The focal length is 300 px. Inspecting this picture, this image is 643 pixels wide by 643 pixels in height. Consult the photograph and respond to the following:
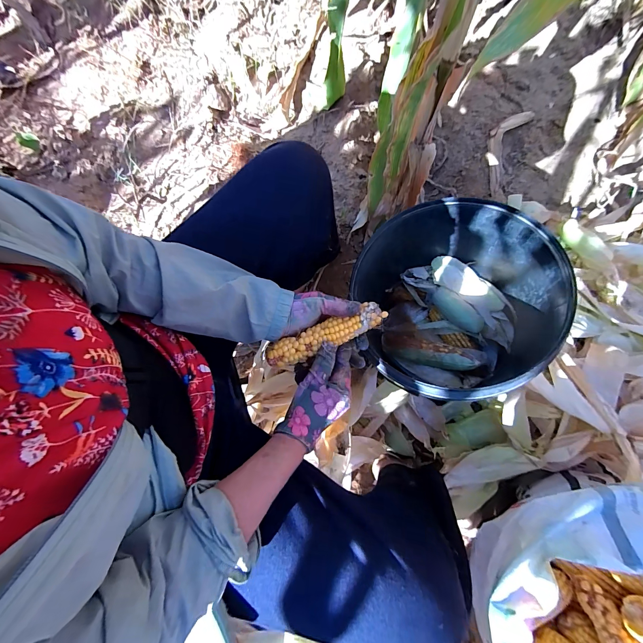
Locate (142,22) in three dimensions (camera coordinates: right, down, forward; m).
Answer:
(-0.615, -1.024, 1.031)

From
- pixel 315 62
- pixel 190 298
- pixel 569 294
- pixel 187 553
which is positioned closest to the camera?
pixel 187 553

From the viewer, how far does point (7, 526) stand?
0.143 meters

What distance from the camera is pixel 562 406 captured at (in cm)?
55.8

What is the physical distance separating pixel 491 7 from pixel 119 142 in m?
1.314

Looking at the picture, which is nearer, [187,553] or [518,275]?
[187,553]

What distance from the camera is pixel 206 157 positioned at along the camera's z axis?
88.8 centimetres

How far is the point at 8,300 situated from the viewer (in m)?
0.176

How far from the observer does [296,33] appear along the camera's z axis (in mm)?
1044

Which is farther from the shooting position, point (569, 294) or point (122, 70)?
point (122, 70)

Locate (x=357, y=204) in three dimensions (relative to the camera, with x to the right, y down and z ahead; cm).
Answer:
(10.0, -32.2, 82.9)

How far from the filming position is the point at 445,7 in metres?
0.326

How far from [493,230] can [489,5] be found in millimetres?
1082

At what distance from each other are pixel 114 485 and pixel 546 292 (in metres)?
0.574

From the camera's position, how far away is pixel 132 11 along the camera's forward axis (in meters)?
1.031

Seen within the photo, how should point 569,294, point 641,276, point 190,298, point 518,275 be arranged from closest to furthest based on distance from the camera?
point 190,298 < point 569,294 < point 518,275 < point 641,276

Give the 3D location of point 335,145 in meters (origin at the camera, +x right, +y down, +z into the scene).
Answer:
(0.042, -0.511, 0.874)

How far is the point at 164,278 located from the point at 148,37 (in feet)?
4.169

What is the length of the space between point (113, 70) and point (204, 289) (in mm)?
1208

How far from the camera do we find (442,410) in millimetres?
703

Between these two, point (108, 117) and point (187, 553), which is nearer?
point (187, 553)

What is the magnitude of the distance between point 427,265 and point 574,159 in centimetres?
70.1

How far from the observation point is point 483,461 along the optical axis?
2.028ft
